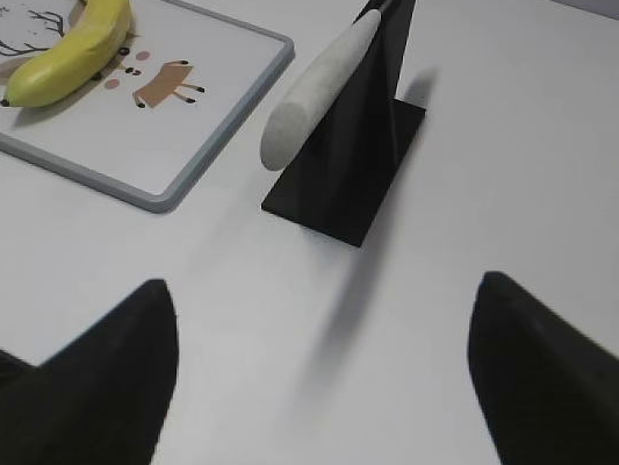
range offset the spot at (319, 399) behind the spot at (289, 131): 3 in
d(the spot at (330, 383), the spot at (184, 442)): 3 in
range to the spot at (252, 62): 20 in
